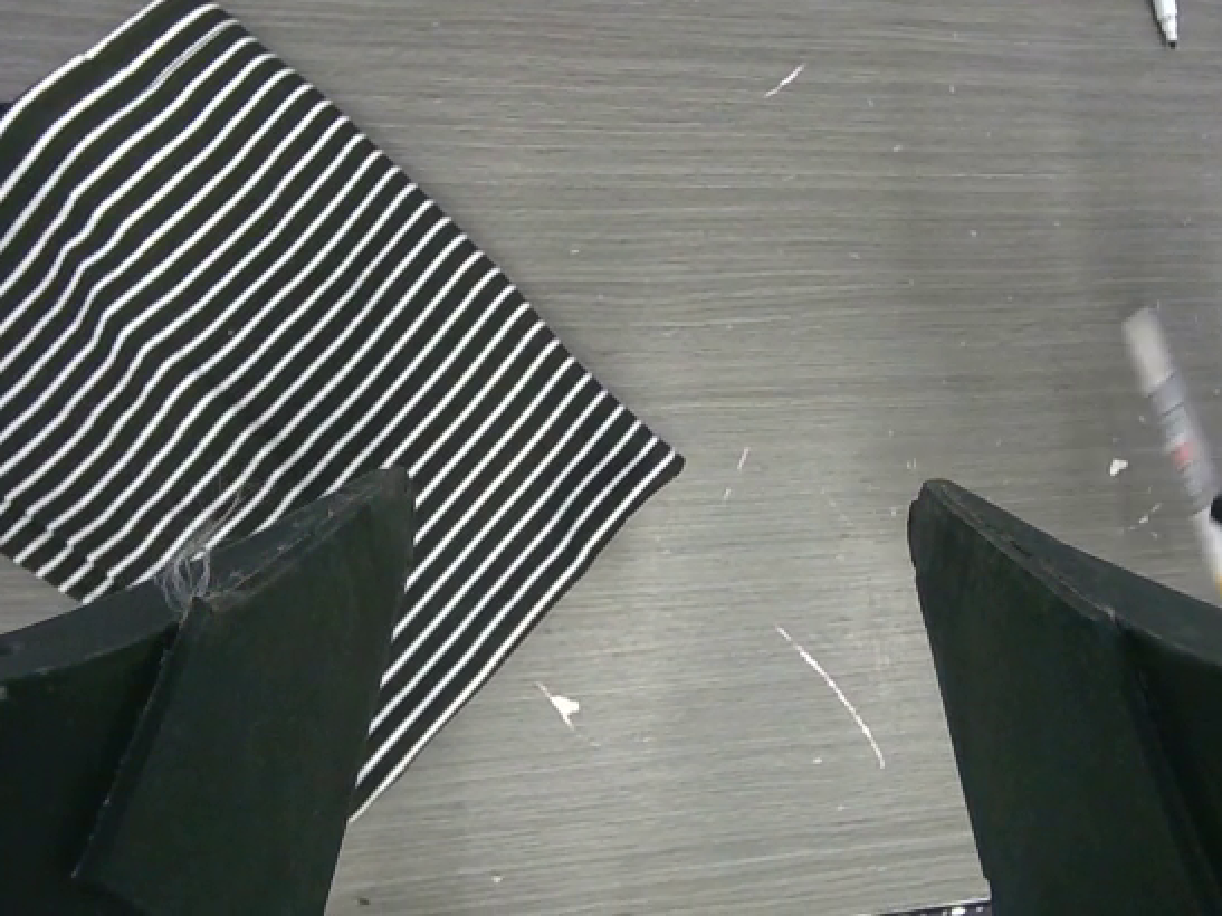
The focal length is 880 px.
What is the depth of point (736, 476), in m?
0.382
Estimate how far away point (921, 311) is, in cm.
40.4
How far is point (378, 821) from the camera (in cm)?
34.5
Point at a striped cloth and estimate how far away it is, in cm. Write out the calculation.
Location: (215, 311)
Edges: (64, 591), (425, 197)
Size in the image = sqrt((425 - 64)^2 + (591 - 197)^2) = 534 px
True size ≈ 20.3 cm
Depth = focal length * true size / size in the image = 880 * 20.3 / 534 = 33.5 cm
